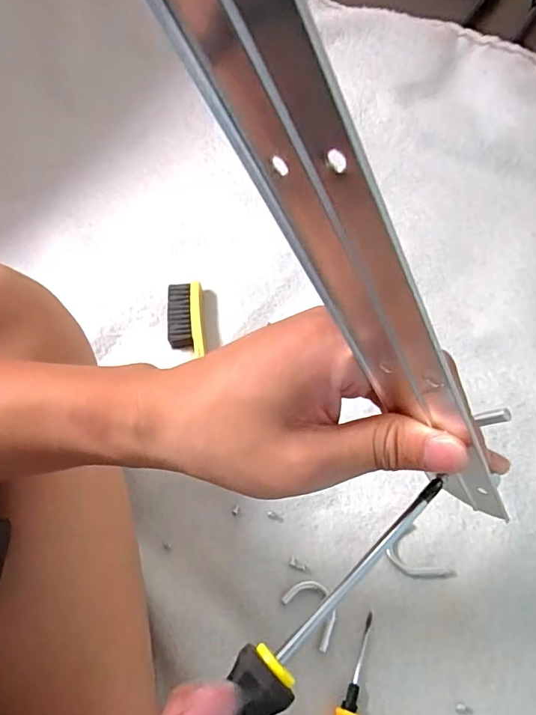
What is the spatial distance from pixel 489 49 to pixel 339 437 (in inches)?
27.26

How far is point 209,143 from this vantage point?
1.971ft

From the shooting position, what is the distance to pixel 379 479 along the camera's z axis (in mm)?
388

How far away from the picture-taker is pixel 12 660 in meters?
0.25

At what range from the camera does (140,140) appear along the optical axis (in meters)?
0.60

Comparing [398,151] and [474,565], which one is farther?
[398,151]

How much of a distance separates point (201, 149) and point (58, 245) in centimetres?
21.2

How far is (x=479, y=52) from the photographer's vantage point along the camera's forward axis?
66.8 cm

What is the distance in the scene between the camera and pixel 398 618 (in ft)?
1.09

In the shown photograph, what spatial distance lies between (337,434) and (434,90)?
59.7cm

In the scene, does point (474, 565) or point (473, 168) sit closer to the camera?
point (474, 565)

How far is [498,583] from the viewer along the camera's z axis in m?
0.34

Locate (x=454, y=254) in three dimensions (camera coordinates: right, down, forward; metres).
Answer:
(0.192, -0.105, 0.523)

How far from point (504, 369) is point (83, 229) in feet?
1.43

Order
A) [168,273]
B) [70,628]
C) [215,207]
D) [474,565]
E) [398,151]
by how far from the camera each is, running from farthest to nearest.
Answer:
[398,151] → [215,207] → [168,273] → [474,565] → [70,628]

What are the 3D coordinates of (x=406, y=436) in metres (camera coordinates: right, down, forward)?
(0.049, 0.028, 0.174)

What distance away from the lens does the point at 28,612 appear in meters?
0.25

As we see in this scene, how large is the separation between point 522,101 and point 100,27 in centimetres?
50.1

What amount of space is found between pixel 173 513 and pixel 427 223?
1.307 ft

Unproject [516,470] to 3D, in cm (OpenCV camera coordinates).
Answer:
(19.7, 9.1, 39.4)

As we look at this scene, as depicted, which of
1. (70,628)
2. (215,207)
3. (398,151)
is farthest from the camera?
(398,151)

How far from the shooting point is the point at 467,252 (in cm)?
52.4

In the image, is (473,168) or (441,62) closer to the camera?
(473,168)
